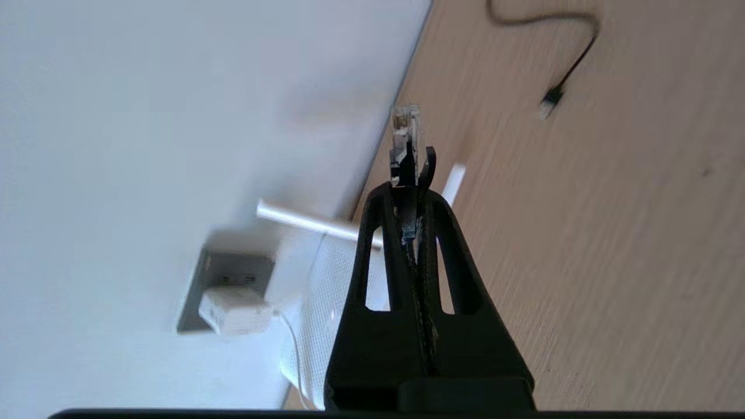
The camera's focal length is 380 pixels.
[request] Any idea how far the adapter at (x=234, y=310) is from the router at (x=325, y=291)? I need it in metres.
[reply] 0.125 m.
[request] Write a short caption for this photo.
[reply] Black gripper holding a clear-tipped connector above a wooden surface
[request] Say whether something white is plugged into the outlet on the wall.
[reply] Yes, a white adapter
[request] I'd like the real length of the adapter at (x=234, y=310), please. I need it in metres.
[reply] 0.072 m.
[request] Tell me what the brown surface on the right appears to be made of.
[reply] Wood or wood-look laminate
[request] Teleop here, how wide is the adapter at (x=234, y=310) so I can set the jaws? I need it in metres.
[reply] 0.049 m.
